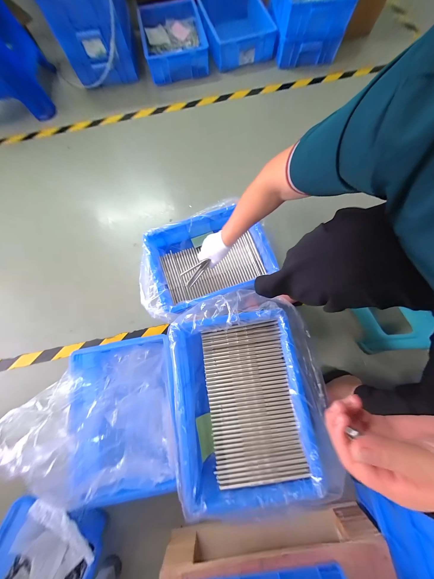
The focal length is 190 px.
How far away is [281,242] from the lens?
0.590 meters

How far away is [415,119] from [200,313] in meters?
0.455

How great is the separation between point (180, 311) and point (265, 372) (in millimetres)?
308

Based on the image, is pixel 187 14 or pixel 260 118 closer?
pixel 260 118

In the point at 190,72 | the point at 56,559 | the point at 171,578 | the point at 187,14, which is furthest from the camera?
the point at 187,14

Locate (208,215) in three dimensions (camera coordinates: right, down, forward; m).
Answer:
(-0.030, -0.264, 0.686)

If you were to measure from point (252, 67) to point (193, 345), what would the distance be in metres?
1.343

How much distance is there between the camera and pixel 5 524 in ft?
1.675

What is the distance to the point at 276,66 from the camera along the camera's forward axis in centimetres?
92.7

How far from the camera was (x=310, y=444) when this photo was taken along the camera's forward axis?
0.437 meters

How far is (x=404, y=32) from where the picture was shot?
102.5 cm

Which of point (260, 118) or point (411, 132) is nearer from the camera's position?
point (411, 132)

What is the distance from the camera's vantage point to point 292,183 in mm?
316

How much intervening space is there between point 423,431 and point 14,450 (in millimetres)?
630

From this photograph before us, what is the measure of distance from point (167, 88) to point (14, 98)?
0.805 metres

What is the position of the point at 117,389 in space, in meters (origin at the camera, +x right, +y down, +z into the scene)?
(-0.292, 0.292, 0.562)

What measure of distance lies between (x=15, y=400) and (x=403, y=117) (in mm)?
1309

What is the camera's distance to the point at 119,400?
545 millimetres

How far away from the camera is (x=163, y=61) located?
95.2 centimetres

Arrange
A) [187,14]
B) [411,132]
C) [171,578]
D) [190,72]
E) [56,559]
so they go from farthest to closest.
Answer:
[187,14] → [190,72] → [56,559] → [171,578] → [411,132]

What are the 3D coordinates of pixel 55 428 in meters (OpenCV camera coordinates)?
(-0.434, 0.375, 0.516)

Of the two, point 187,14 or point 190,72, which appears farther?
point 187,14

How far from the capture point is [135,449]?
0.556 m
